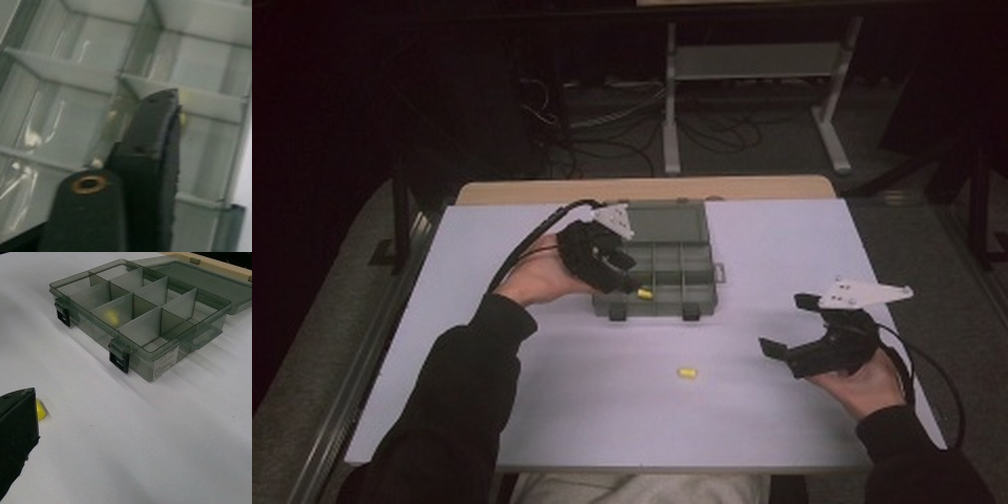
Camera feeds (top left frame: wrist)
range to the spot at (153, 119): 9.1 cm
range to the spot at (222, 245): 16.9 cm
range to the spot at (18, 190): 23.5 cm
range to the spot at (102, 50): 24.6 cm
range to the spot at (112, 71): 19.6 cm
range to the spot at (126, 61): 19.7 cm
